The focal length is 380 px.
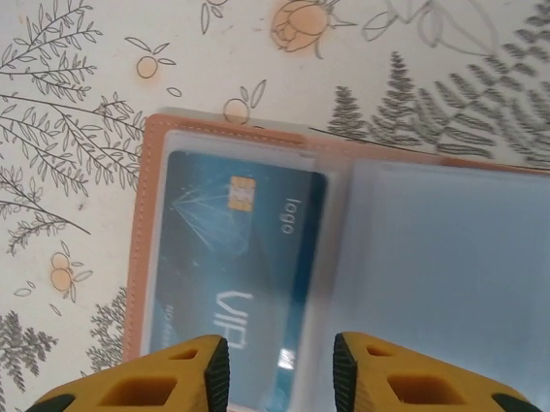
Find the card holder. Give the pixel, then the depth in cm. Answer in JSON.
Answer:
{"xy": [150, 224], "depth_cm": 14.3}

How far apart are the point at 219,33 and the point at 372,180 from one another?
0.074m

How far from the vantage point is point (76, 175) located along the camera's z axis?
0.154 meters

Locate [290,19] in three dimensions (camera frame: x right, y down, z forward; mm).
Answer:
(5, -62, 128)

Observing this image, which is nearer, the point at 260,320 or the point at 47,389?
the point at 260,320

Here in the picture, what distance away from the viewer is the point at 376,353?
80 mm

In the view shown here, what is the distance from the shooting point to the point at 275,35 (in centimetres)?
12.9

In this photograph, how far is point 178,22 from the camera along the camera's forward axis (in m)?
0.138

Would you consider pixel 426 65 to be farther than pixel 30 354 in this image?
No

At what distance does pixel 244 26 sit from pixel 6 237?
0.135 m

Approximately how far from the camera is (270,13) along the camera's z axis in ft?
0.424

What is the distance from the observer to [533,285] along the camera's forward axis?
0.349 ft

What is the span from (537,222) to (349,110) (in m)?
0.064

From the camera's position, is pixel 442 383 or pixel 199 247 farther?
pixel 199 247

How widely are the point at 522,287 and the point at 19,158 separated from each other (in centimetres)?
19.1

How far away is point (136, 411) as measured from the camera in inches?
2.31

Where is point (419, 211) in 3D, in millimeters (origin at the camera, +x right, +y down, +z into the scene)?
(42, 2, 111)

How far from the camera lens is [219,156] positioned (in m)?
0.128
